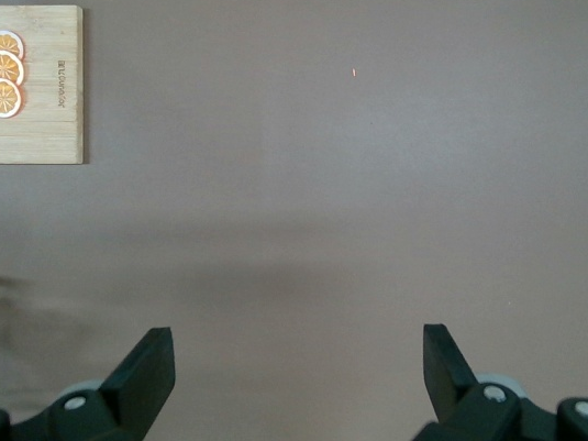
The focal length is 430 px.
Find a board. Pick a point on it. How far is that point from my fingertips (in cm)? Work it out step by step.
Where the fingertips would meet: at (299, 333), depth: about 16.4 cm
Board: at (44, 133), depth: about 63.7 cm
Forward = object depth - fingertip depth = 63.7 - 16.4 = 47.3 cm
Right of the fingertips: about -41.6 cm
Down from the fingertips: about -12.8 cm
Straight-line distance = sqrt(forward^2 + right^2 + down^2) = sqrt(47.3^2 + (-41.6)^2 + (-12.8)^2) = 64.3 cm
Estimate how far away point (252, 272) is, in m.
0.639
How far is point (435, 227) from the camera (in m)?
0.628
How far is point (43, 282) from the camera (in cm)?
65.2
